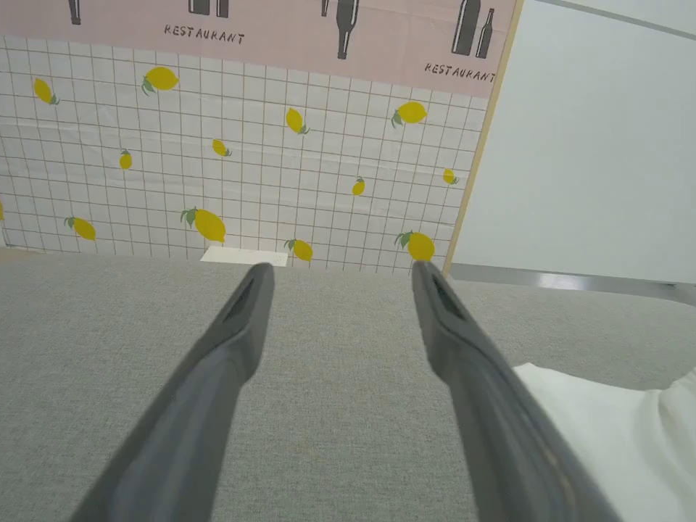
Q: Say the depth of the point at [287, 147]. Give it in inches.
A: about 34.6 in
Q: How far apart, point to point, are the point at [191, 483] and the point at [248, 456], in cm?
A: about 20.4 cm
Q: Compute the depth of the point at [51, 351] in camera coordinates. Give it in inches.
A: about 11.4 in
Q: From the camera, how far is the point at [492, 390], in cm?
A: about 7.1 cm
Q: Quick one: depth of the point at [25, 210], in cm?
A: about 90.9 cm
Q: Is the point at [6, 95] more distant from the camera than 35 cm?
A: yes
